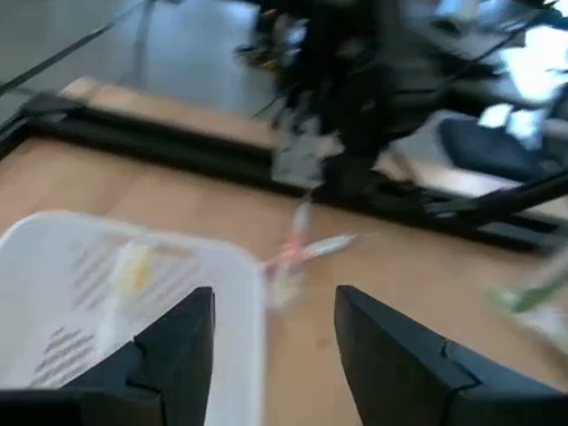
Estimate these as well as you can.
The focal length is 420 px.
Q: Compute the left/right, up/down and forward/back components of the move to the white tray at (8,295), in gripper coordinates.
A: left by 14cm, then down by 6cm, then forward by 12cm
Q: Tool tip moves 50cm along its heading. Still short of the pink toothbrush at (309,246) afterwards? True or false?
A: false
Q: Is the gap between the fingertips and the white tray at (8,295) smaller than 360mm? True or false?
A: true
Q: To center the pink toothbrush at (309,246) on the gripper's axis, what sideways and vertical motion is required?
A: right by 6cm, then down by 10cm
